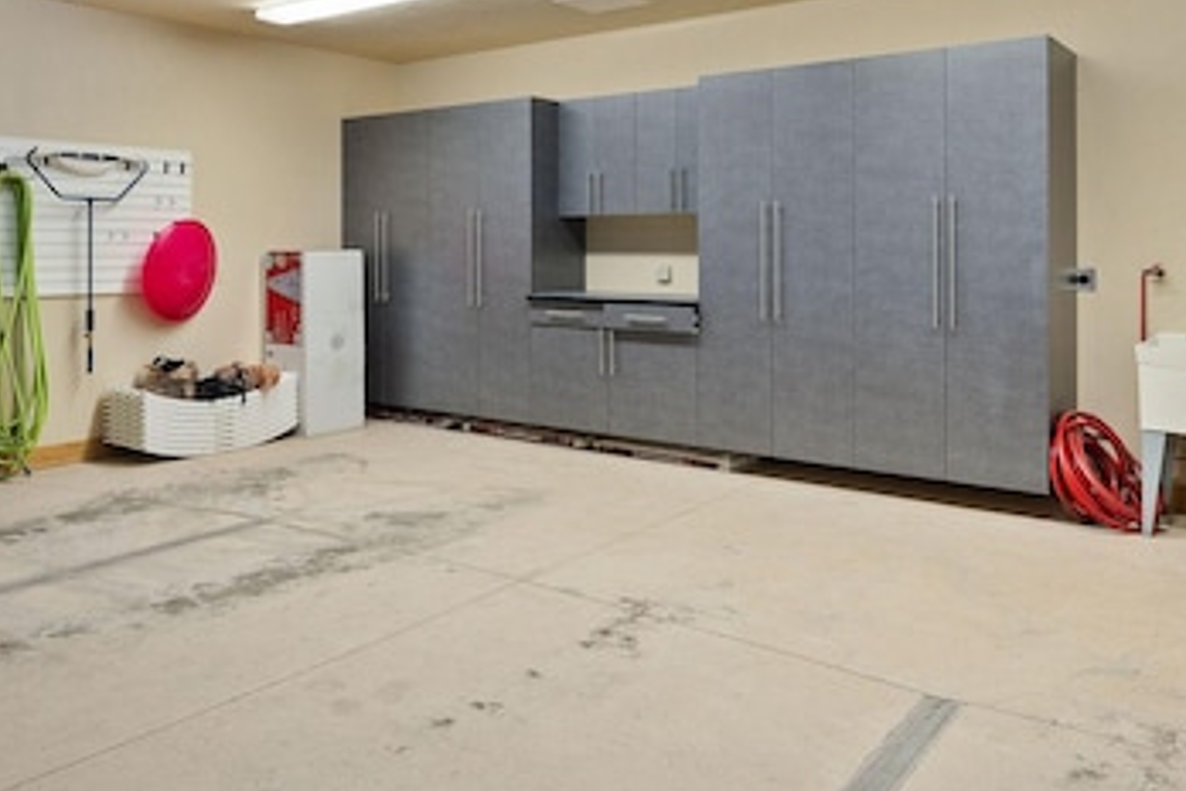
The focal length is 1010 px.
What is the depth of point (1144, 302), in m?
4.930
